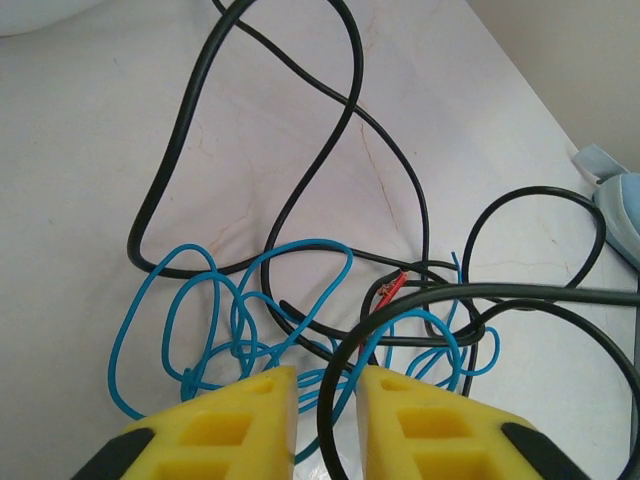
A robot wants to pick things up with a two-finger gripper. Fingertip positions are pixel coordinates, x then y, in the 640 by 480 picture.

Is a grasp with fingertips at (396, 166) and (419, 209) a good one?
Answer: No

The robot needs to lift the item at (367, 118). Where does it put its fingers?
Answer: [[372, 177], [427, 176]]

